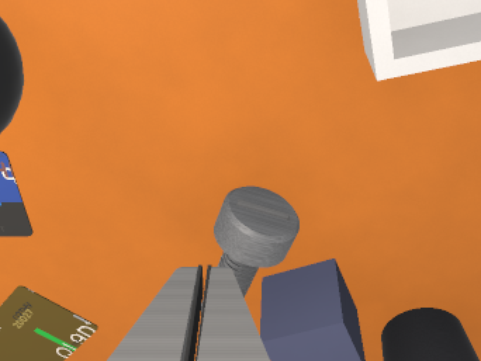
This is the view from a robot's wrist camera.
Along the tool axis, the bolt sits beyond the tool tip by one hundred one millimetres.
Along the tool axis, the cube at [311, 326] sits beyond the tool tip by ninety-six millimetres.
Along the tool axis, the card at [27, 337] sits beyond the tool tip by one hundred forty-three millimetres.
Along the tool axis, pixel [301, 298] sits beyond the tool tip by one hundred fifteen millimetres.
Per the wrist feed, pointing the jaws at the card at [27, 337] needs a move down.
